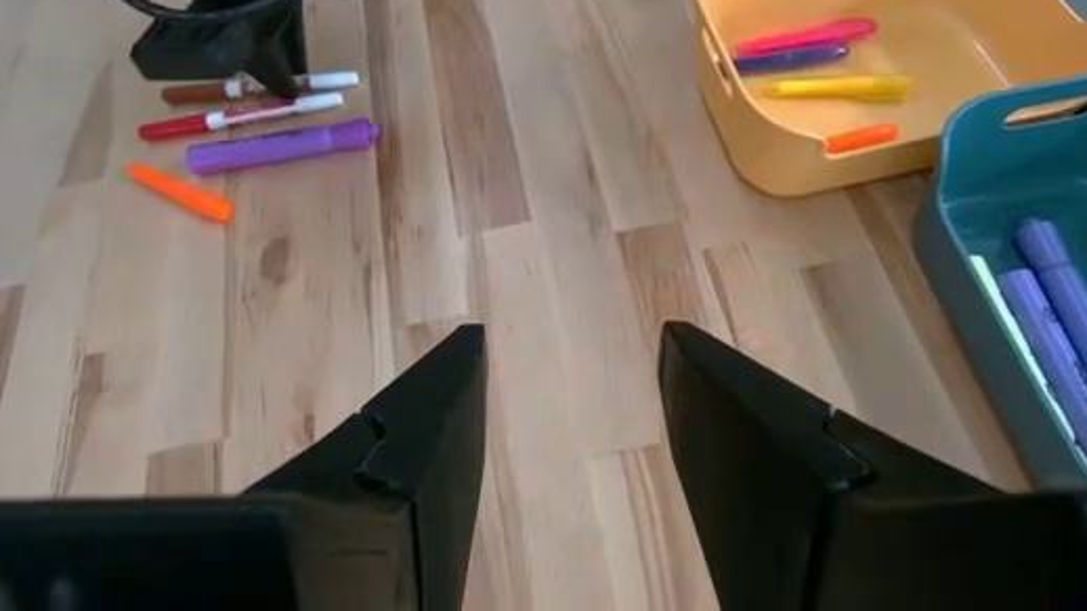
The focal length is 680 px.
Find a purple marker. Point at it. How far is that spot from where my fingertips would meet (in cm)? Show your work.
Where the fingertips would meet: at (579, 349), depth ≈ 10.9 cm
Purple marker: at (309, 141), depth ≈ 42.8 cm
Forward = object depth - fingertip depth = 42.8 - 10.9 = 31.9 cm
Right of the fingertips ≈ -13.9 cm
Down from the fingertips ≈ -7.6 cm
Distance = sqrt(forward^2 + right^2 + down^2) = sqrt(31.9^2 + (-13.9)^2 + (-7.6)^2) = 35.6 cm
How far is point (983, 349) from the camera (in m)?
0.314
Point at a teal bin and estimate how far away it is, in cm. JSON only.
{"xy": [1075, 169], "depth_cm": 36.1}
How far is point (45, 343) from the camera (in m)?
0.390
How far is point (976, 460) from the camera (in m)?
0.311
